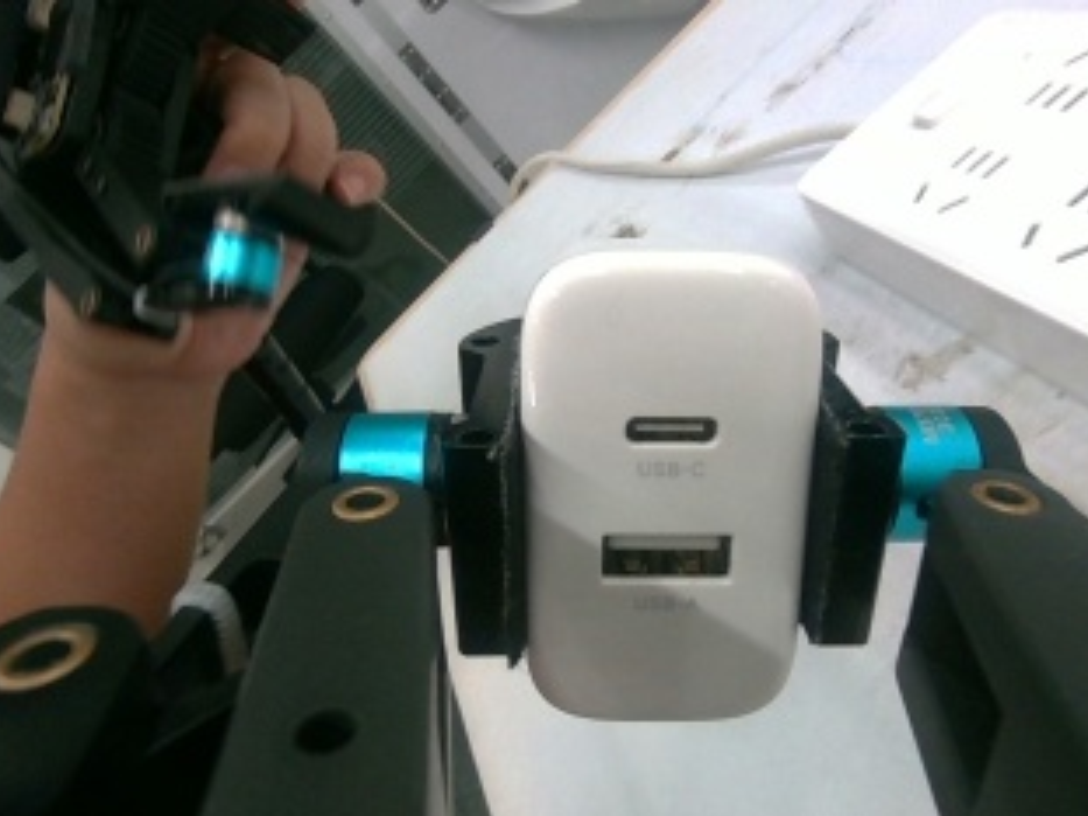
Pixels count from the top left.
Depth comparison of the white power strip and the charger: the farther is the white power strip.
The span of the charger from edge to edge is 3 centimeters.
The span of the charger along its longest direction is 6 centimeters.
